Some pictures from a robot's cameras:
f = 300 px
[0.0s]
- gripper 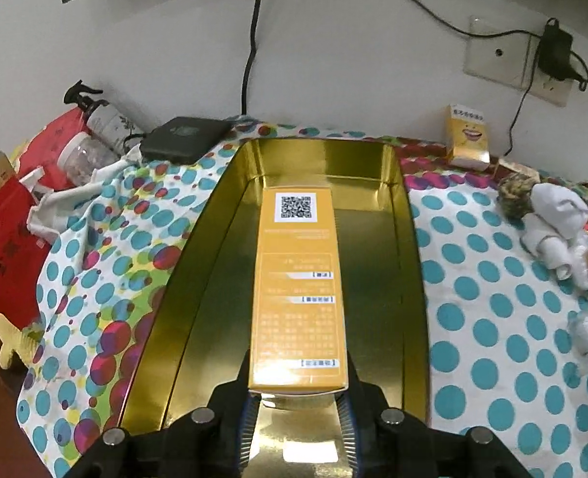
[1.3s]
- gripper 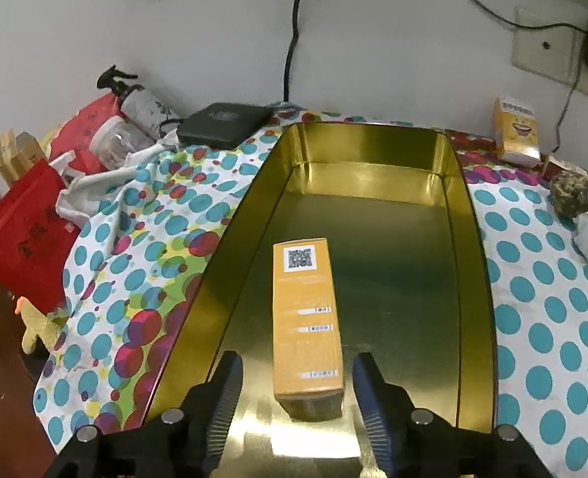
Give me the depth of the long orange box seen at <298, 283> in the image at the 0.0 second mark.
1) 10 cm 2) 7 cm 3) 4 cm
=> 1
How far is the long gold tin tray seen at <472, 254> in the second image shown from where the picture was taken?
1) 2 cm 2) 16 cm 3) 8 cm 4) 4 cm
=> 2
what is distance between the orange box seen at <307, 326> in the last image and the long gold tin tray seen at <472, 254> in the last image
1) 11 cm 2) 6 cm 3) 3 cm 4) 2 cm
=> 1
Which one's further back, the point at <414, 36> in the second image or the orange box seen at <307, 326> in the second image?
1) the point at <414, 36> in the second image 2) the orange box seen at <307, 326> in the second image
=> 1
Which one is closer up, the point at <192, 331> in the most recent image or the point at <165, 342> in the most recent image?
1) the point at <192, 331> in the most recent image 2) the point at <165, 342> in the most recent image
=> 1
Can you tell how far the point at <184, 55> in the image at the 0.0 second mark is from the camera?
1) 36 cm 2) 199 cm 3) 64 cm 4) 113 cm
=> 1
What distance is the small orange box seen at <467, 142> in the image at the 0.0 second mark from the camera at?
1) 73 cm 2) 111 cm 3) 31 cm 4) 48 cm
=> 3
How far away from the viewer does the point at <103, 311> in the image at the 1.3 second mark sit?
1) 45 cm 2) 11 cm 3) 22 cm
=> 3
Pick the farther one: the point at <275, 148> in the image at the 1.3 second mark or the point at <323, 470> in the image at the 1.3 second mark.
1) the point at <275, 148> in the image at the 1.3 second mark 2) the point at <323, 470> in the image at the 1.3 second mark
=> 1
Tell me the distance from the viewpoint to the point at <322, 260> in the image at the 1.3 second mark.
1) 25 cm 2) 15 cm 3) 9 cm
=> 2
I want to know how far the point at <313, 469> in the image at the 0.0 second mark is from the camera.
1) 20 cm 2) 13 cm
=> 2
